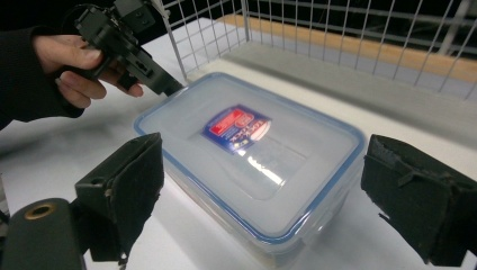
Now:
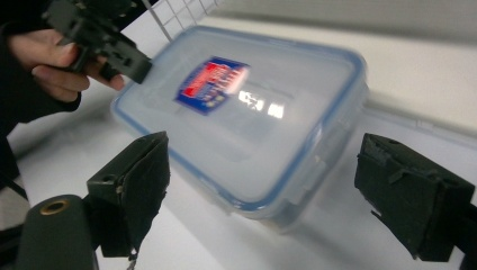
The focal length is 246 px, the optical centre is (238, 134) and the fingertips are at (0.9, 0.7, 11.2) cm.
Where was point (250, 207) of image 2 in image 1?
[269, 241]
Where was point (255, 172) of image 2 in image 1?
[274, 212]
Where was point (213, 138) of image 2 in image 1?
[237, 176]
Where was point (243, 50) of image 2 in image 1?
[267, 105]
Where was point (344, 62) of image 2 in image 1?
[350, 135]
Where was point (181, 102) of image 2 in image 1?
[208, 138]
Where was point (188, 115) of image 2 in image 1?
[214, 150]
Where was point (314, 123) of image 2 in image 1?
[324, 181]
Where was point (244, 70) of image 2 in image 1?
[268, 123]
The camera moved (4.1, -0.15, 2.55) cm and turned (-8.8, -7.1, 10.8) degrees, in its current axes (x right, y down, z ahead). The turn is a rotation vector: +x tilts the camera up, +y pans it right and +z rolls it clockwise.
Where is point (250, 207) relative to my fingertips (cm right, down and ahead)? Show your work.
Same point in image 1: (269, 241)
Lens distortion: small
Corrected for the turn = (269, 241) rotated by (8.8, 7.1, -10.8) degrees = (314, 191)
Shift in x = 314 - 250 = 64 px
Pixels from centre = 314 - 238 = 76 px
Depth = (focal length * move right - pixels from centre * move ahead) / shift = (246 * 4.1 - 76 * 2.55) / 64 = (1008.6 - 193.8) / 64 = 814.8 / 64 = 12.7 cm
Right of the camera = (x - centre x) * depth / focal length = (250 - 238) * 12.7 / 246 = 0.6 cm
Down from the camera = (y - centre y) * depth / focal length = (207 - 134) * 12.7 / 246 = 3.8 cm
From the fingertips = (right, down, depth) - fingertips = (0.6, 3.8, 12.7) - (0.9, 0.7, 11.2) = (-0.3, 3.1, 1.5) cm
Between the fingers? no
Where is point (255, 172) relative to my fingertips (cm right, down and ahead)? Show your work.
Same point in image 1: (274, 212)
Lens distortion: small
Corrected for the turn = (274, 212) rotated by (8.8, 7.1, -10.8) degrees = (315, 163)
Shift in x = 315 - 255 = 60 px
Pixels from centre = 315 - 238 = 77 px
Depth = (focal length * move right - pixels from centre * move ahead) / shift = (246 * 4.1 - 77 * 2.55) / 60 = (1008.6 - 196.35) / 60 = 812.25 / 60 = 13.5 cm
Right of the camera = (x - centre x) * depth / focal length = (255 - 238) * 13.5 / 246 = 0.9 cm
Down from the camera = (y - centre y) * depth / focal length = (172 - 134) * 13.5 / 246 = 2.1 cm
From the fingertips = (right, down, depth) - fingertips = (0.9, 2.1, 13.5) - (0.9, 0.7, 11.2) = (0.0, 1.4, 2.3) cm
Between the fingers? no
